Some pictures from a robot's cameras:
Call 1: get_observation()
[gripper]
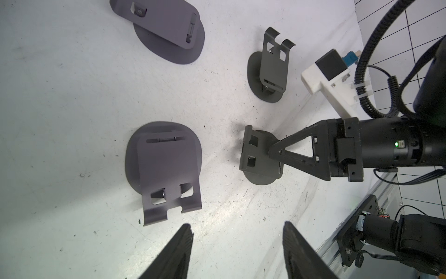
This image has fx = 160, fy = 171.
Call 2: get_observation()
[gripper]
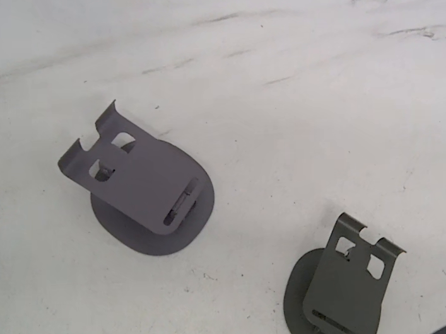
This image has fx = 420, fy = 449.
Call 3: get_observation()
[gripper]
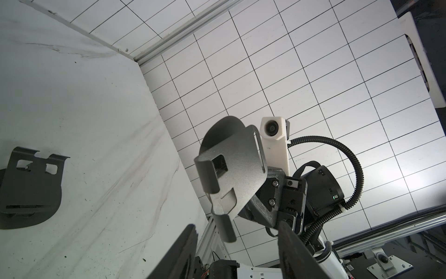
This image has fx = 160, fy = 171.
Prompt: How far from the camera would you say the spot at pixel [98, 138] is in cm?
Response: ~36.4 centimetres

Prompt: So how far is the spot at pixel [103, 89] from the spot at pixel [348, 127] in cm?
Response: ~82.3 centimetres

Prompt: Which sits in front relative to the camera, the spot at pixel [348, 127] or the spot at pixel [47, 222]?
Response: The spot at pixel [47, 222]

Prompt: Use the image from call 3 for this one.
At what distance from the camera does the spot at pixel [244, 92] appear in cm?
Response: ~64.1 centimetres

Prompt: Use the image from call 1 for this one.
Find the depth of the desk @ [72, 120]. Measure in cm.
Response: ~14.4 centimetres

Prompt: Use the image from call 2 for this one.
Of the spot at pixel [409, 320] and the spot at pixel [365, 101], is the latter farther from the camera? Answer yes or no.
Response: Yes

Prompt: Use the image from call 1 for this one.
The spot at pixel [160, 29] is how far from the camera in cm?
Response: ~17.1 centimetres

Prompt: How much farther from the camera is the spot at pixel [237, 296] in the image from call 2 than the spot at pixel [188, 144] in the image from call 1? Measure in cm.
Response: 12.4 centimetres

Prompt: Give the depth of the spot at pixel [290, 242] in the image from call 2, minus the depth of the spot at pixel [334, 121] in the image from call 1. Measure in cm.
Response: 15.1 centimetres

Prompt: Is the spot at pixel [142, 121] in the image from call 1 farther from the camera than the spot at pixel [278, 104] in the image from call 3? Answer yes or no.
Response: No

